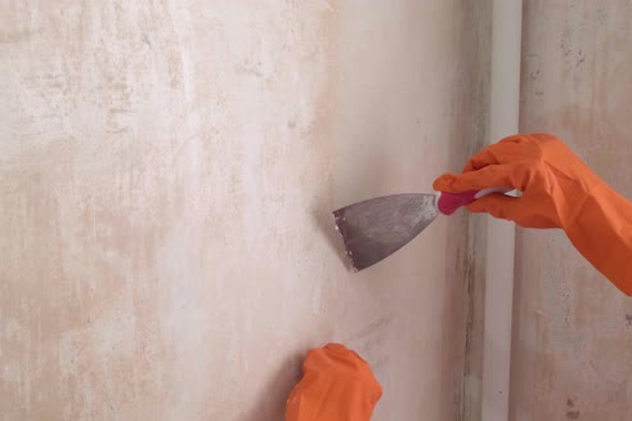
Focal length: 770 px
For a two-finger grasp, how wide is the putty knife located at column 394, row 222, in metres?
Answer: 0.063m
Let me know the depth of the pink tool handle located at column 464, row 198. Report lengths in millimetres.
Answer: 911mm
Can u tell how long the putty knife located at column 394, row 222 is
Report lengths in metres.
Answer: 0.205m
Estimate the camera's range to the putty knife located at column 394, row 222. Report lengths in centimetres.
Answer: 90.7cm
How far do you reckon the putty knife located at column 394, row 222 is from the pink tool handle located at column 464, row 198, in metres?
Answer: 0.088m
